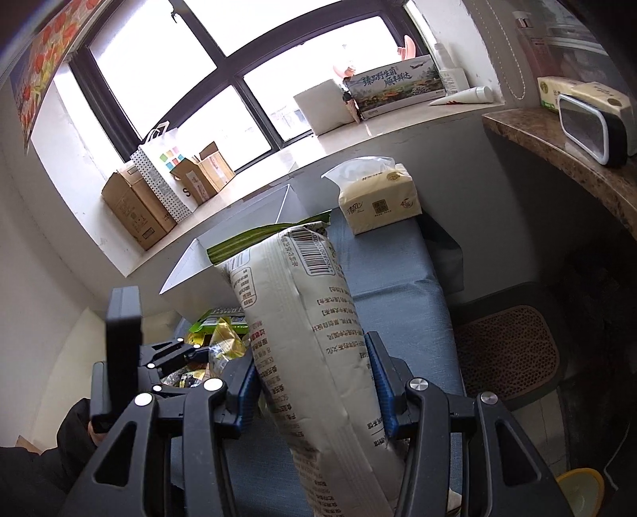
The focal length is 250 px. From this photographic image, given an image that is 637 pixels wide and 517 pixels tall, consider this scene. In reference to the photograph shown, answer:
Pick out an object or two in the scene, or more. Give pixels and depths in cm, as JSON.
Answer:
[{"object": "tall white snack bag", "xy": [315, 350], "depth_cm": 7.9}]

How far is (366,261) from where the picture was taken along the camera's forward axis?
0.38 meters

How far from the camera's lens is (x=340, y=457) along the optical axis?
0.213 feet

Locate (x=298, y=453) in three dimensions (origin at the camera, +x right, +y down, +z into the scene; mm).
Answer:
(-6, 67, 74)

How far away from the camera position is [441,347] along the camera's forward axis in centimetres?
22.4

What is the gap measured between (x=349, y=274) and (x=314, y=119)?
654 millimetres

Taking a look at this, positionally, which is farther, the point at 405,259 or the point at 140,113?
the point at 140,113

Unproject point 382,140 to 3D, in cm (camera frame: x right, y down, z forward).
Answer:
(14.1, -28.2, 44.1)

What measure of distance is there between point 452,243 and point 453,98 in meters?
0.39

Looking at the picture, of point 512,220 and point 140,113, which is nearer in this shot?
point 512,220

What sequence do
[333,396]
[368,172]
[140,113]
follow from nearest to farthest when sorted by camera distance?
[333,396]
[368,172]
[140,113]

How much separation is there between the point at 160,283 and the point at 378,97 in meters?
1.04

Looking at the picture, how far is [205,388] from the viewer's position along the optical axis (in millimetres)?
71

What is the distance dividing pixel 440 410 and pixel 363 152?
20.11 inches

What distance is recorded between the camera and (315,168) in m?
0.51

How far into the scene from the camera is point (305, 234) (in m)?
0.10

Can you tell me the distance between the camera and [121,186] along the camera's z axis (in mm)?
749

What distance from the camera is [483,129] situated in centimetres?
36.9
